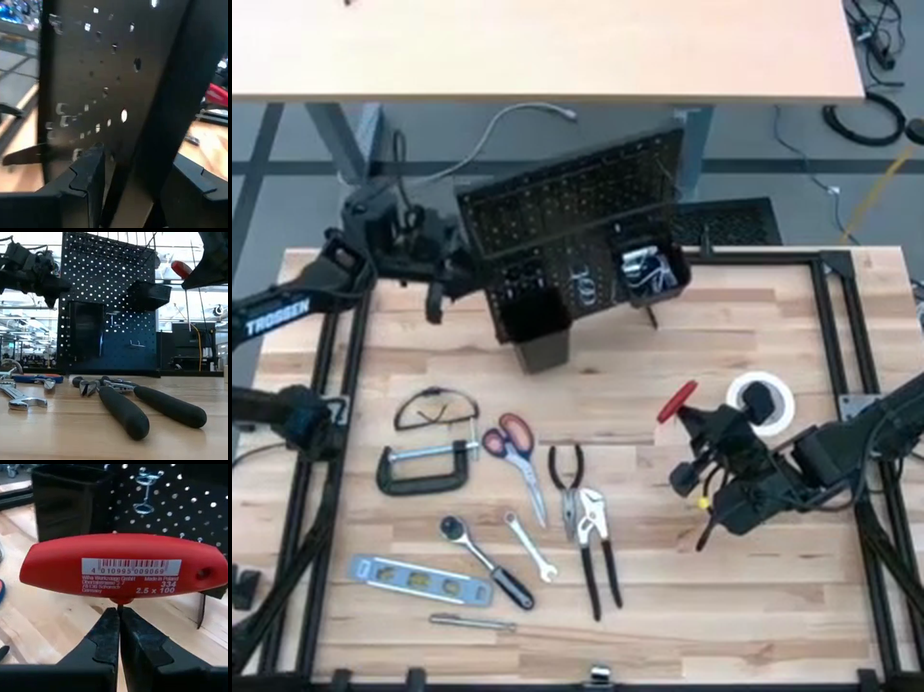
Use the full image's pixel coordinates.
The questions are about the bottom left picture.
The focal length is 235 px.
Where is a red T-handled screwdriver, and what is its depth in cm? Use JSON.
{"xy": [124, 567], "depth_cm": 8.2}
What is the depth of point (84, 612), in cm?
35.4
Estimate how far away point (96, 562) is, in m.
0.08
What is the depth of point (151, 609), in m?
0.37
